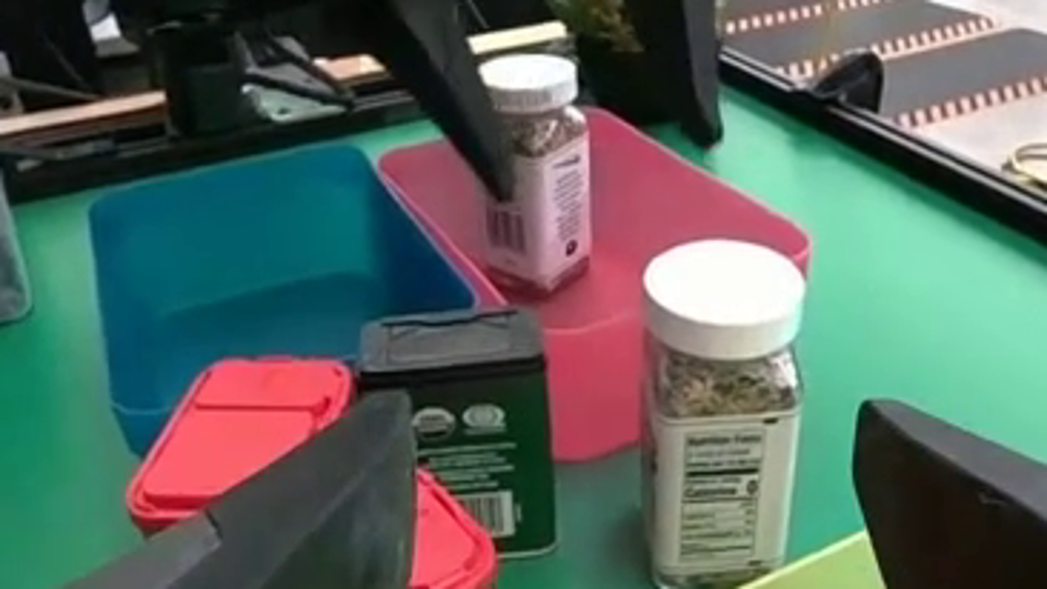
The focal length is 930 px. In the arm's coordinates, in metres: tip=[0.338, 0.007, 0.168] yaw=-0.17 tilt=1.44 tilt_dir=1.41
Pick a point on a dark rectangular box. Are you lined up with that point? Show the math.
Dark rectangular box: at (459, 427)
Going straight down, the gripper lands: below the image
Offset right in the image ≈ -0.048 m
Offset up in the image ≈ 0.142 m
Image right, in the arm's axes = (cos(yaw), sin(yaw)) = (cos(-0.17), sin(-0.17)) = (0.986, -0.169)
Image up, in the arm's axes = (-sin(yaw), cos(yaw)) = (0.169, 0.986)
Move = offset right · image right + offset up · image up = -0.048 · (0.986, -0.169) + 0.142 · (0.169, 0.986) = (-0.023, 0.148) m
Goal = tip + move = (0.338, 0.007) + (-0.023, 0.148) = (0.315, 0.155) m
Distance to move = √((-0.023)² + 0.148²) = 0.150 m
Lined up (within 0.02 m)? 0.150 ≥ 0.02, so no
